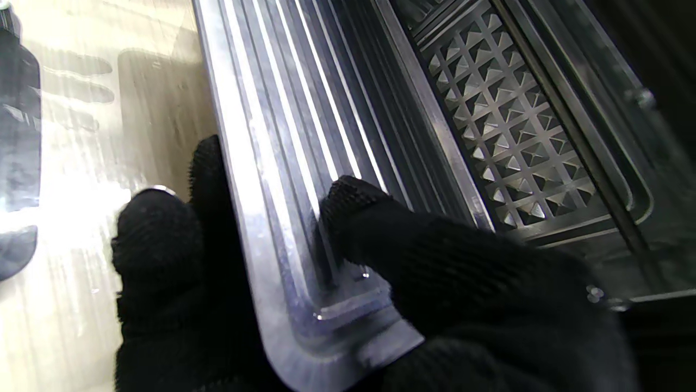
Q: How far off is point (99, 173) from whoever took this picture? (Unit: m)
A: Somewhere near 0.14 m.
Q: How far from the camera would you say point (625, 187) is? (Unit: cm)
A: Looks like 19 cm.
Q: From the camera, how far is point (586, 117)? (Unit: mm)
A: About 200 mm.
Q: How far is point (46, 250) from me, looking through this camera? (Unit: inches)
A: 5 in.
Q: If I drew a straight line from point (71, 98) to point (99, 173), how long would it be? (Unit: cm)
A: They're about 4 cm apart.
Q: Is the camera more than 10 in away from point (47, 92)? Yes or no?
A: No
